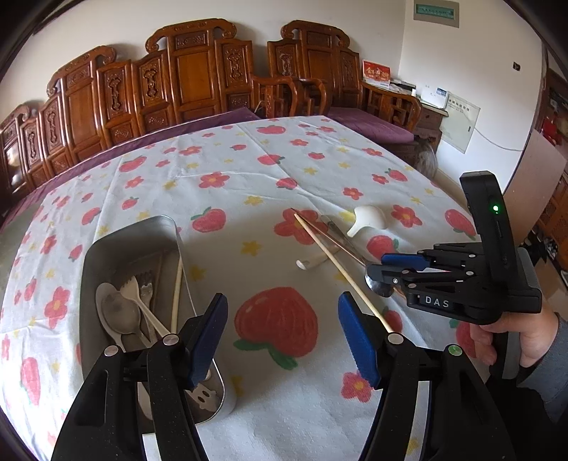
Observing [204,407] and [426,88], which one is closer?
[204,407]

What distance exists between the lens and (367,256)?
0.841 ft

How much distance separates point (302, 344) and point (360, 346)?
0.374 feet

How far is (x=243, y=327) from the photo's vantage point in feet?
0.63

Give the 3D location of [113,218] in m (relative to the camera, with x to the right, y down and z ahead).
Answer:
(-0.291, -0.038, 0.290)

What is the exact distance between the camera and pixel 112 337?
15.5cm

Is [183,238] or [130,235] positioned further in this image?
[183,238]

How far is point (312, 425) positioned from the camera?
0.432ft

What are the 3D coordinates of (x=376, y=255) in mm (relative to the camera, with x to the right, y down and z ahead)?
(118, 18, 259)

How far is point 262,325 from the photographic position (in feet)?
0.64

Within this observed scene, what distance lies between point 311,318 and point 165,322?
0.15 metres

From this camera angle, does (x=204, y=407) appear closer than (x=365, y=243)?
Yes

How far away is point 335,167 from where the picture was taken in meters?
0.40

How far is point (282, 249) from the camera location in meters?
0.26

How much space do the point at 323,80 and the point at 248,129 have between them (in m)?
0.45

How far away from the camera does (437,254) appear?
0.19m

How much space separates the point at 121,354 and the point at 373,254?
0.884ft

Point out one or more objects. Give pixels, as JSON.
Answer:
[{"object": "steel tray", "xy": [92, 255]}]
